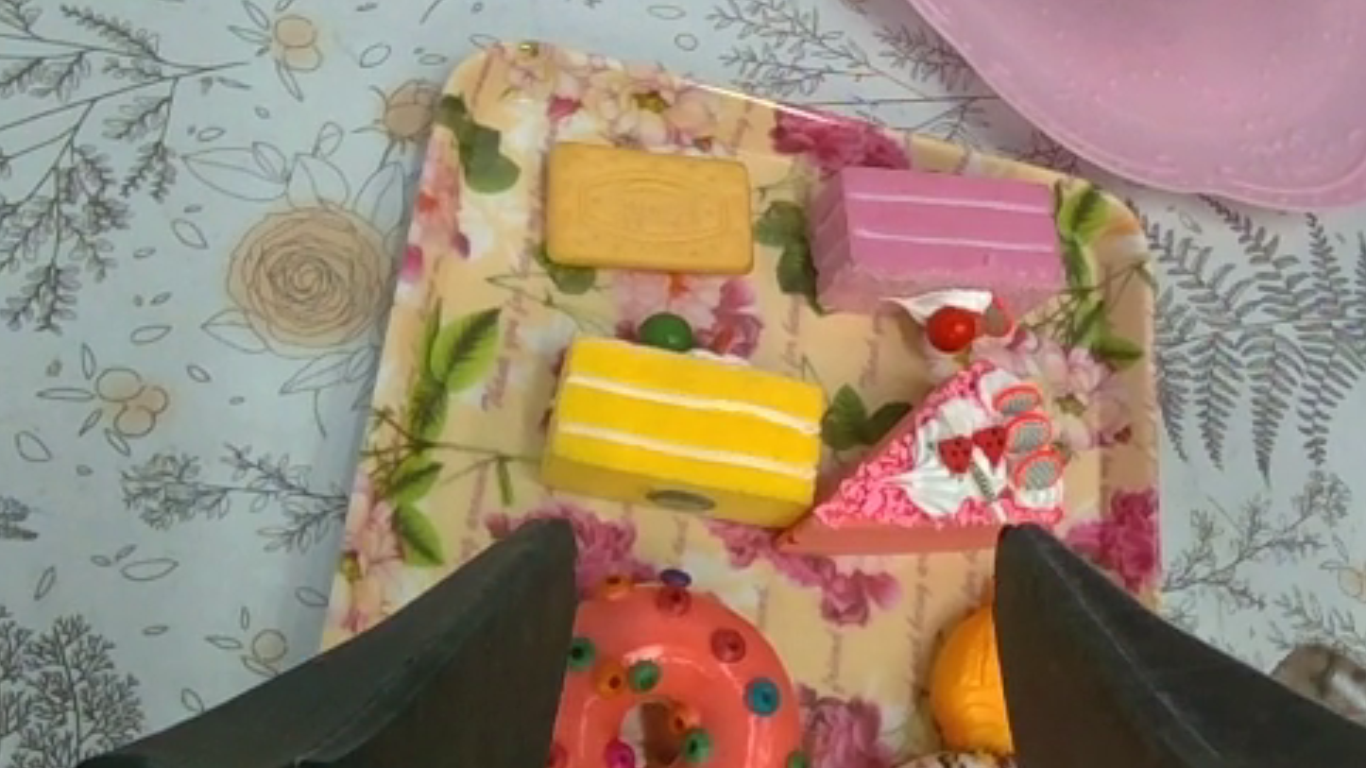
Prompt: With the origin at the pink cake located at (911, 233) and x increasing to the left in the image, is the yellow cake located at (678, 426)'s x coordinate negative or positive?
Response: Positive.

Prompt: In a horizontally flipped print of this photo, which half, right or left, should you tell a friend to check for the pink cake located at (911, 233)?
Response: Left.

